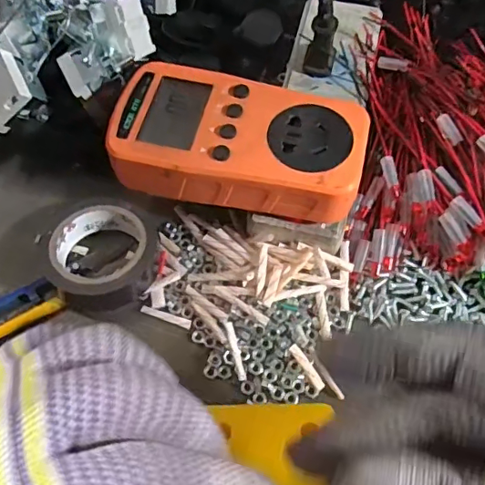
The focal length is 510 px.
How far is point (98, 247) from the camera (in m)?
0.269
